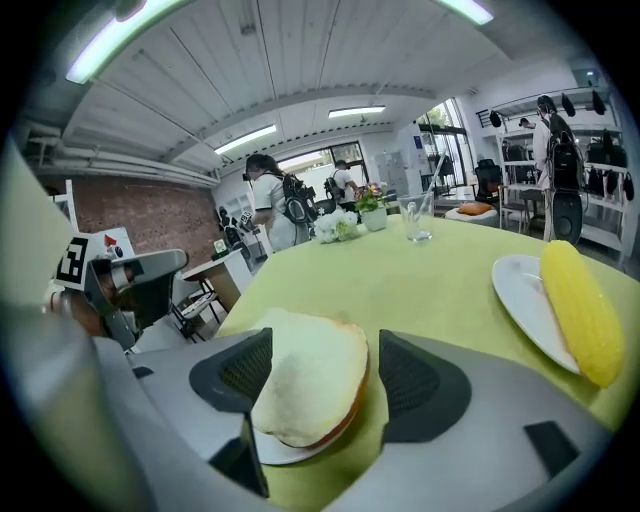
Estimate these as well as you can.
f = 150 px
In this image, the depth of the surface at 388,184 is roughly 3889 mm.
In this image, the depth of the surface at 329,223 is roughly 473 mm.
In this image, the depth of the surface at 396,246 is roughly 318 mm.
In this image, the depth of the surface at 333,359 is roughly 120 mm.
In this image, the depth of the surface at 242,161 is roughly 3533 mm.
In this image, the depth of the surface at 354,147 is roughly 4064 mm.
